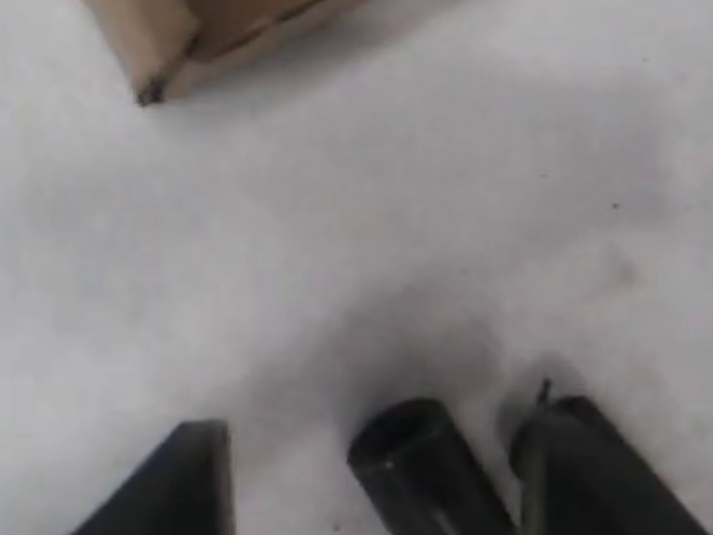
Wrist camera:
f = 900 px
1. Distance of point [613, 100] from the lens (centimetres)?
The camera is 15.9 centimetres from point [613, 100].
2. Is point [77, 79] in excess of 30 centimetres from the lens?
nope
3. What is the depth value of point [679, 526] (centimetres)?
The camera is 8.7 centimetres from point [679, 526].
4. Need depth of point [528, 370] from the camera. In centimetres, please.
About 15.8 centimetres.
